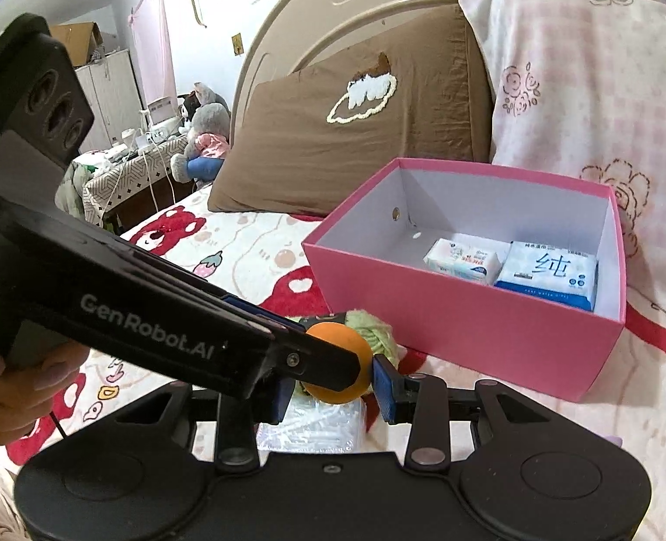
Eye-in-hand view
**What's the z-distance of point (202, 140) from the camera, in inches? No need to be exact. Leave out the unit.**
46

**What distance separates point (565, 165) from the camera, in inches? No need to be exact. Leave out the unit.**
12

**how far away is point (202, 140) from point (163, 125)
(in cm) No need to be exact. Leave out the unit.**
43

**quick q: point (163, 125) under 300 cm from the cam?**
Yes

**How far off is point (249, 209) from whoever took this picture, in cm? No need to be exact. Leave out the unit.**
69

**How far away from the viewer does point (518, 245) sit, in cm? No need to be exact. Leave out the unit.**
35

